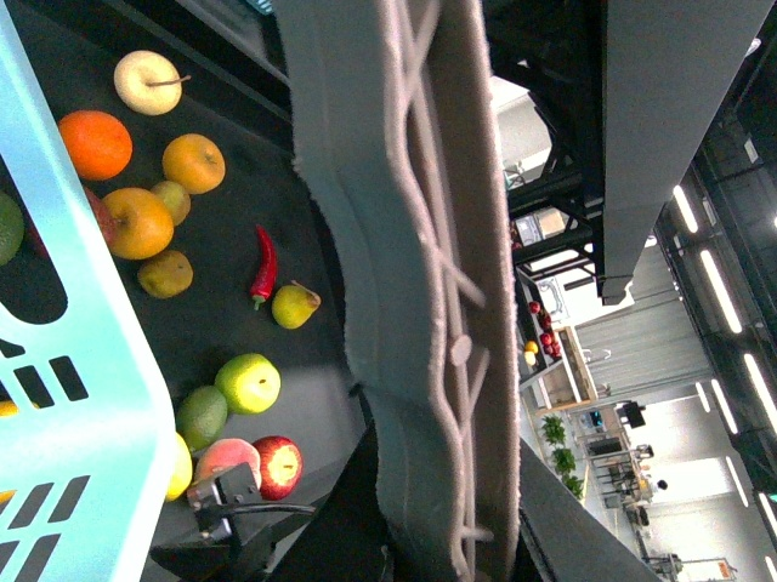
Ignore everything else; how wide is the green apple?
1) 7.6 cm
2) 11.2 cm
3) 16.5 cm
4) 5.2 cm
1) 7.6 cm
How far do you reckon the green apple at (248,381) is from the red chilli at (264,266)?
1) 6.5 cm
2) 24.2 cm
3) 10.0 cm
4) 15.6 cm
2) 24.2 cm
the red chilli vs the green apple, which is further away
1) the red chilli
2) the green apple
1) the red chilli
